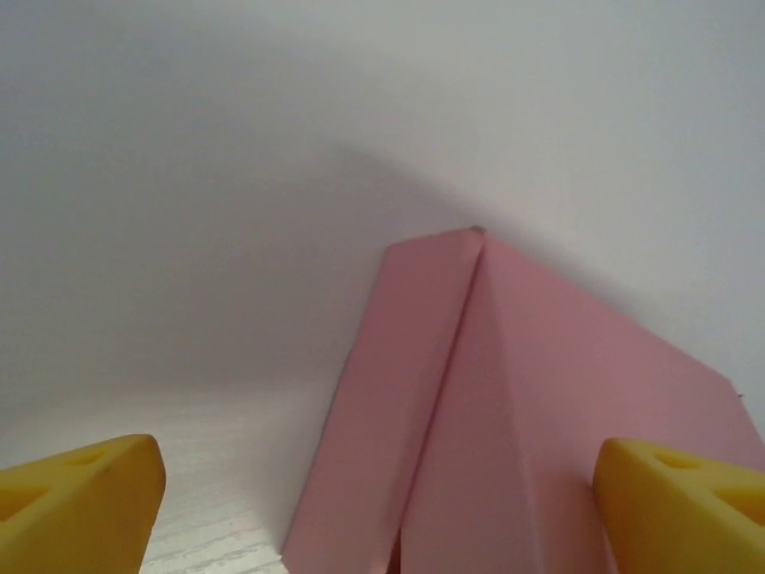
need to line the fingers up with the paper box @ (514,395), which way, left or right?
Answer:
right
find the forward offset of the paper box @ (514,395) from the fingertips along the gripper's axis
Measure in millimeters. Number only.
Answer:
9
How far is the paper box @ (514,395) from the tool's pointing line, up or down, in the wrist camera image (millimeters)?
Answer:
9 up
